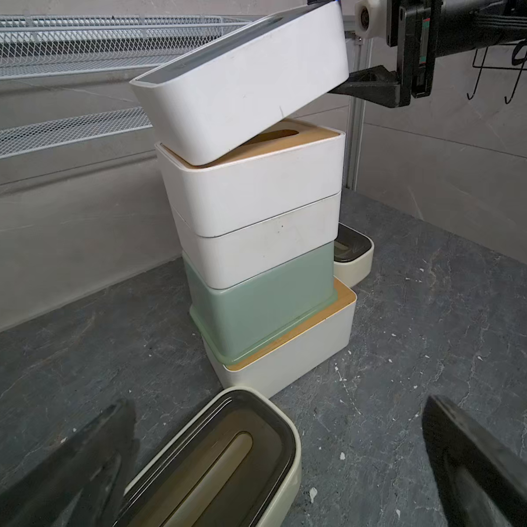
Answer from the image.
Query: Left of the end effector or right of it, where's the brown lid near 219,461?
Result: Left
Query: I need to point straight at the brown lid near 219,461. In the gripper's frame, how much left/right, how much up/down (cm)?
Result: 6.1 cm left and 22.1 cm down
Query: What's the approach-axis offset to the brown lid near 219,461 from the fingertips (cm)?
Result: Roughly 11.4 cm
